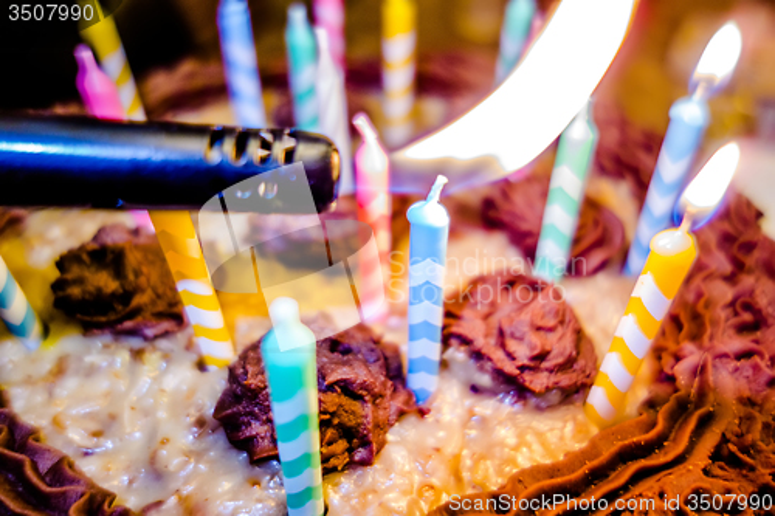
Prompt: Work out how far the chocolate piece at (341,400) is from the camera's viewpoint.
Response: Around 7.1 inches.

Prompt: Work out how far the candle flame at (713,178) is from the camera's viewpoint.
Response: Around 6.5 inches.

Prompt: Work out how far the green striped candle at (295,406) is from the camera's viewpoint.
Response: Around 5.9 inches.

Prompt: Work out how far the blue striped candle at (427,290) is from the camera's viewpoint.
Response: Around 7.0 inches.

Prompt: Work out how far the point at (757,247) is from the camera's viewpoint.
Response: Around 8.6 inches.

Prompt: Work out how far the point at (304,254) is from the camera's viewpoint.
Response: Around 8.7 inches.

